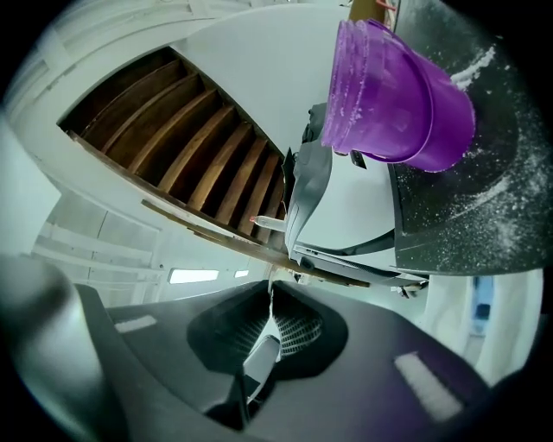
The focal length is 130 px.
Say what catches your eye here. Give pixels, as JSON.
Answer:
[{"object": "scoop handle", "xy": [258, 362]}]

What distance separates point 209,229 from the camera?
56.63 inches

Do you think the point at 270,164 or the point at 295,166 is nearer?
the point at 295,166

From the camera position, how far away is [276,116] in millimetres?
1167

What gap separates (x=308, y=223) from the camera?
432mm

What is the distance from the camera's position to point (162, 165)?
774 millimetres

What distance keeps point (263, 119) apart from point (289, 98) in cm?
37.0

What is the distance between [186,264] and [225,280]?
1.785 meters

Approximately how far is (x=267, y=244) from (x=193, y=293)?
6.739 ft

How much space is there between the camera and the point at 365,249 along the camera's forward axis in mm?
412

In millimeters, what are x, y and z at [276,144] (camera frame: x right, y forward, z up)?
(22, 1512, 908)

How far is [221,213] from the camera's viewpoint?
3.727ft

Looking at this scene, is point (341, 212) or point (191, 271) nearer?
point (341, 212)

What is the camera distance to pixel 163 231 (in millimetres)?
1158

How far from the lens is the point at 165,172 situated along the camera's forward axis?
811 mm

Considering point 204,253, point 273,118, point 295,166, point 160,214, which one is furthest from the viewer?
point 204,253

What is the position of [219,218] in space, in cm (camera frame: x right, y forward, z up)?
(-49.5, 111.9, -1.5)

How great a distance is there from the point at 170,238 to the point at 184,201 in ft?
3.213
